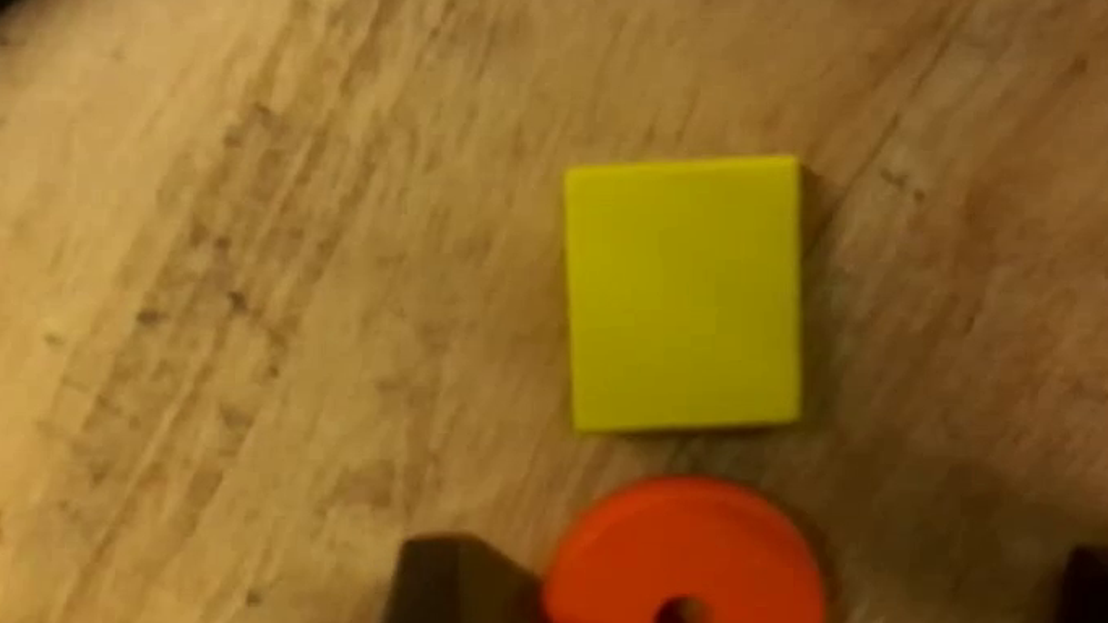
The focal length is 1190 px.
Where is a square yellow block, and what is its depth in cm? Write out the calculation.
Pixel: (682, 224)
Edge pixels: (681, 163), (691, 428)
Apparent size = sqrt((691 - 681)**2 + (428 - 163)**2) = 265 px
Actual size ~ 3.1 cm
Distance = focal length * actual size / apparent size = 1190 * 3.1 / 265 = 13.9 cm
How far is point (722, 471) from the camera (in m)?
0.156
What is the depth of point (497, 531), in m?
0.157
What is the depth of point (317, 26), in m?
0.144
